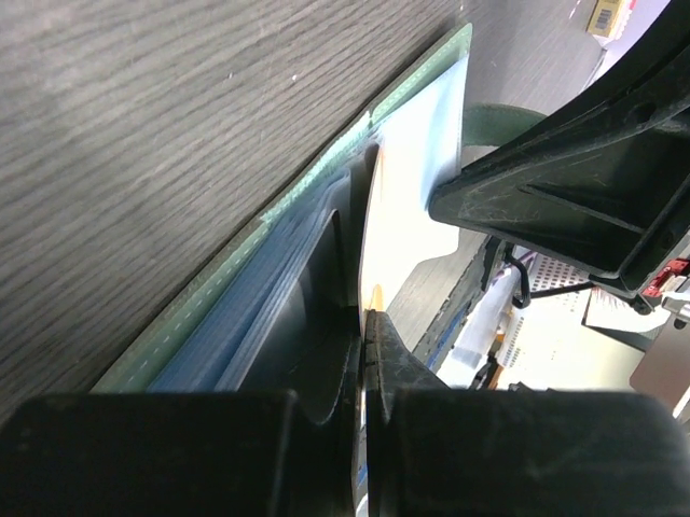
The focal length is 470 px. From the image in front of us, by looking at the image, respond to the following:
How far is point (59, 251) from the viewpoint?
0.223 ft

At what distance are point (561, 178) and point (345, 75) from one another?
10.2 centimetres

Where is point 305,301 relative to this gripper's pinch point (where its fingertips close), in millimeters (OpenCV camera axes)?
(-14, -8, -34)

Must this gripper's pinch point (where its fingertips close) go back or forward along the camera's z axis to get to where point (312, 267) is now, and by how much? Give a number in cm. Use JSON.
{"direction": "back", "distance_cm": 3.5}

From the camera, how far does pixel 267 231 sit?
0.105 metres

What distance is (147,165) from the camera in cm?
7.5

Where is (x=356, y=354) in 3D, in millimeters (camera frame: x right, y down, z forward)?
(3, 22, 106)

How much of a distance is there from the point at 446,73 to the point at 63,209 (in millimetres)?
126

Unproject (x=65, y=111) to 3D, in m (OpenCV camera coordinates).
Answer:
(-0.036, -0.019, 0.061)

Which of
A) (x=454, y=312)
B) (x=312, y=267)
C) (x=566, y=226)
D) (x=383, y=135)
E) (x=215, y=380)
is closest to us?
(x=215, y=380)

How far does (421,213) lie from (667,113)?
0.090 m

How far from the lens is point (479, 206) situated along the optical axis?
0.183 meters

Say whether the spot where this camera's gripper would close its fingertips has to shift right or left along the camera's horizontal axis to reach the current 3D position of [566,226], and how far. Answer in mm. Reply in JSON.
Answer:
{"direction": "right", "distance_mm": 85}

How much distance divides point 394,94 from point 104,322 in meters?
0.096

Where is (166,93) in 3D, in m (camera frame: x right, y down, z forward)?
(-0.027, -0.025, 0.072)

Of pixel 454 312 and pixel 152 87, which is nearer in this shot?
pixel 152 87

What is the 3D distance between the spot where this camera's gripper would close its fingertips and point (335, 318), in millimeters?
17

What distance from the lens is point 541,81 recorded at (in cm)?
31.8

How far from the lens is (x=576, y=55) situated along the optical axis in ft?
1.308

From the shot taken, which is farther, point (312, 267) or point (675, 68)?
point (675, 68)

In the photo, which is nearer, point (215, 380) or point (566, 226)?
point (215, 380)

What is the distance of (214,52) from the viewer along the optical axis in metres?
0.077

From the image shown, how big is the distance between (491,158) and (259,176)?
11.1cm

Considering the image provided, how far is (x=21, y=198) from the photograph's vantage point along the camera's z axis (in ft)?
0.199

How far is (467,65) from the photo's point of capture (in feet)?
0.588

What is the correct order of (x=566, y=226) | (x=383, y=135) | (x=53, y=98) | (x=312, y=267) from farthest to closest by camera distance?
(x=566, y=226) → (x=383, y=135) → (x=312, y=267) → (x=53, y=98)

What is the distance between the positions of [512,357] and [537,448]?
0.939 metres
